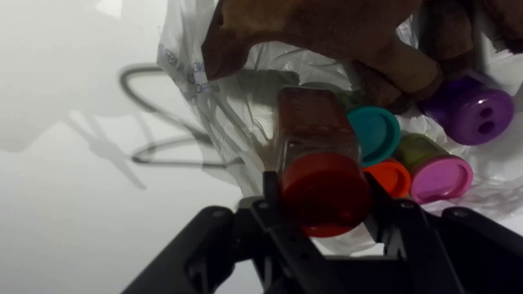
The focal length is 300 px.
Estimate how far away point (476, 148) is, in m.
0.282
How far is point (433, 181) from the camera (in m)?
0.256
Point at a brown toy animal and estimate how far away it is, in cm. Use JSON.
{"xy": [344, 29], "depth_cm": 17.5}
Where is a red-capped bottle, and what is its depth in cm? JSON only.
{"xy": [325, 190], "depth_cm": 13.3}
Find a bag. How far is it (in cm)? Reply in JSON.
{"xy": [231, 101], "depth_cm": 23.4}
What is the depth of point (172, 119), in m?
0.269
